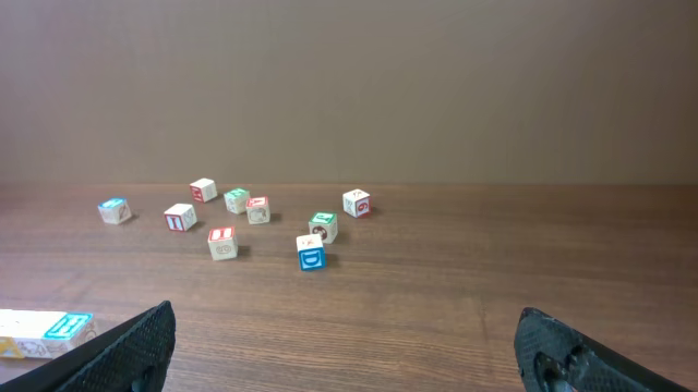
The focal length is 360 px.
- The cube seen at (309,243), left or right of the fingertips, and how much in cm? Round it. Reply in plain English.
- My estimate is 5cm to the left.
- Along the approach direction, how far is the cube seen at (309,243) past the fingertips in cm? Round it. Reply in plain English.
- Approx. 28cm.
